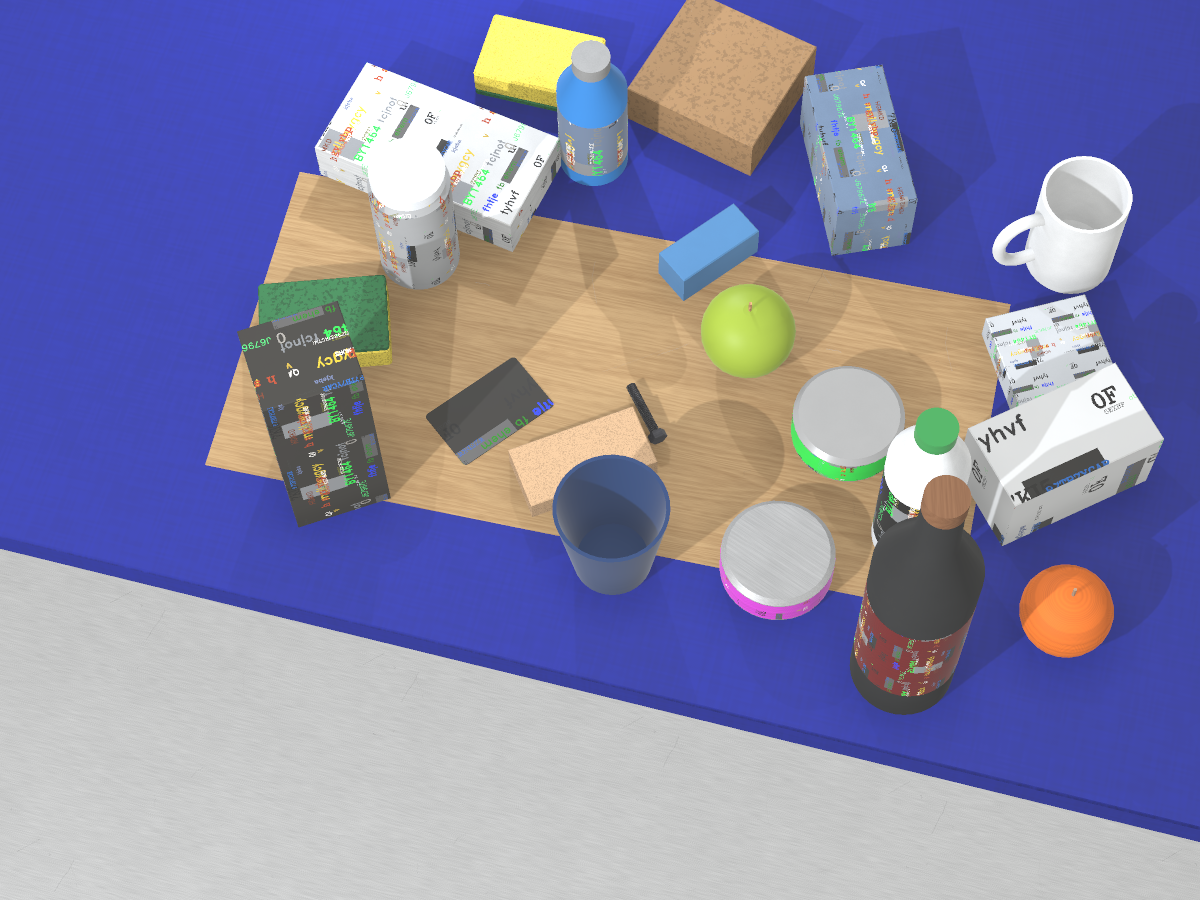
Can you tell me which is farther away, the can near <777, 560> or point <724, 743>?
point <724, 743>
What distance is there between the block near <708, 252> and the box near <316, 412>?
roughly 38 centimeters
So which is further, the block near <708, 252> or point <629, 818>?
point <629, 818>
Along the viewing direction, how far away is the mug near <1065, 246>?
roughly 189 centimeters
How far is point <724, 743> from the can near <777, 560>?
roughly 89 centimeters
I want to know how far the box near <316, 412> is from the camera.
roughly 172 centimeters
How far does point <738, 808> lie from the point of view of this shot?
roughly 264 centimeters
